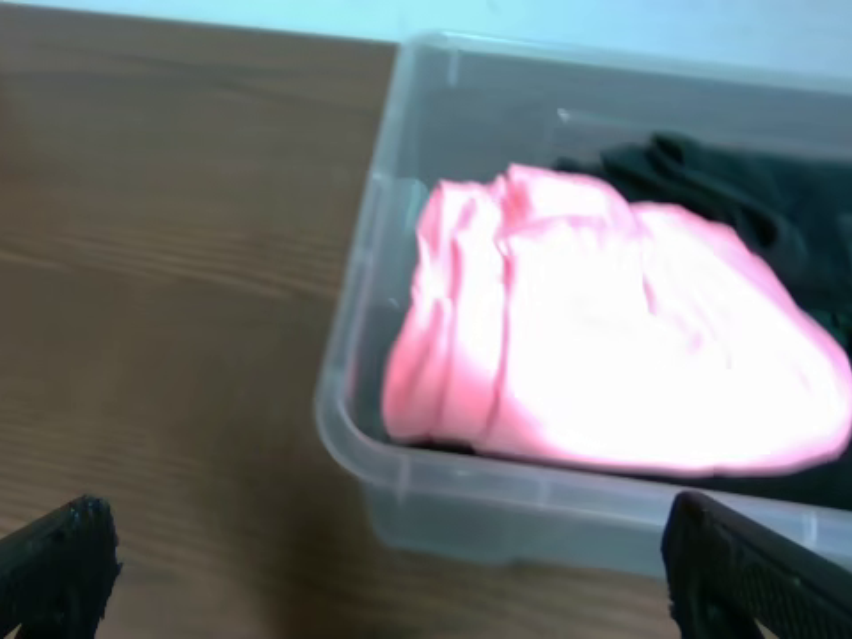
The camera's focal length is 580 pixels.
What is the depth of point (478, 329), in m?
0.22
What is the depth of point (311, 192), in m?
0.45
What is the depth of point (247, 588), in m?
0.28
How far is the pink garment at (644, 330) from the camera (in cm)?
23.6
